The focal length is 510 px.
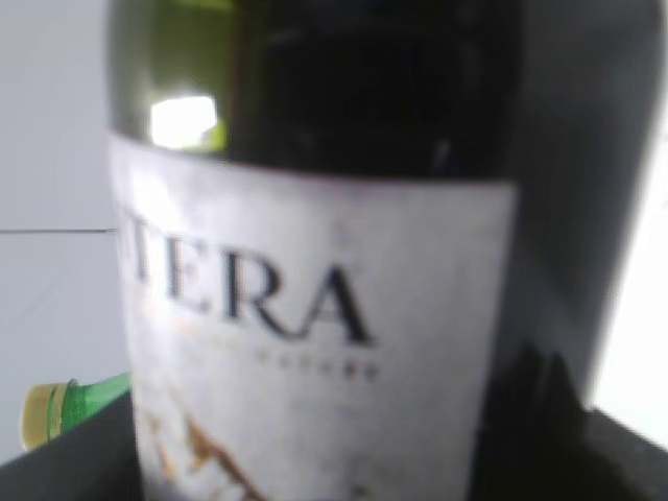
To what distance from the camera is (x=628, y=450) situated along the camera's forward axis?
0.07 meters

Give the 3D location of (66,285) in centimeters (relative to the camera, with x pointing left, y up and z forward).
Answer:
(21.2, -3.9, 40.4)

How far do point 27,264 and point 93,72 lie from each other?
0.505ft

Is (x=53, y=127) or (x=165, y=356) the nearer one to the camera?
(x=165, y=356)

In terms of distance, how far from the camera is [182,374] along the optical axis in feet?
0.20

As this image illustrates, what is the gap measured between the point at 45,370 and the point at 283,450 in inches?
17.13

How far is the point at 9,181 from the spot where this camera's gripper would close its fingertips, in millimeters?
357

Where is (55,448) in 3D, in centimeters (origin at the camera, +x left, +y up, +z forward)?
(4.0, -3.0, 7.4)

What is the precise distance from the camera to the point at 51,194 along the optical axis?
384mm

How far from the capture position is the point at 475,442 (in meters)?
0.06

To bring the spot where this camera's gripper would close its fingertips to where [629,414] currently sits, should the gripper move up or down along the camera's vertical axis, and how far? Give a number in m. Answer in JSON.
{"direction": "down", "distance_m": 0.040}

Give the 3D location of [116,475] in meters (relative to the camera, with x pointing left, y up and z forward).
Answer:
(0.029, -0.031, 0.067)

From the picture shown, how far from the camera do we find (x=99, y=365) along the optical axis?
0.43 meters

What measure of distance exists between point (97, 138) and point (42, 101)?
42 millimetres

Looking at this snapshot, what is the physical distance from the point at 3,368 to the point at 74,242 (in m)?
0.12

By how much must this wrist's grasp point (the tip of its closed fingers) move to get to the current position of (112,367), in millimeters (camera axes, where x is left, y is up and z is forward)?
(189, -77, 309)

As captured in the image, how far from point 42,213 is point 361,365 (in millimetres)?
399

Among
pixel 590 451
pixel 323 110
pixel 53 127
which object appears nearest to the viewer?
pixel 323 110

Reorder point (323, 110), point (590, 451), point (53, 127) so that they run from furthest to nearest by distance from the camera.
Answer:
point (53, 127) → point (590, 451) → point (323, 110)

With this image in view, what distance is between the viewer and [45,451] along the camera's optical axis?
73 millimetres

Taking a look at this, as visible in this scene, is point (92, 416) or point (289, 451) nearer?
point (289, 451)

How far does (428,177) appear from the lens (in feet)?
0.18

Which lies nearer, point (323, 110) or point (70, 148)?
point (323, 110)

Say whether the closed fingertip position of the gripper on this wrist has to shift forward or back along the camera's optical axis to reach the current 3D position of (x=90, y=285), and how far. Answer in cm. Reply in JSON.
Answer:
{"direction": "forward", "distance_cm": 28.8}

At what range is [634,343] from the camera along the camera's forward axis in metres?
0.21

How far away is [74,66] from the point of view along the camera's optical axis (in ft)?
1.20
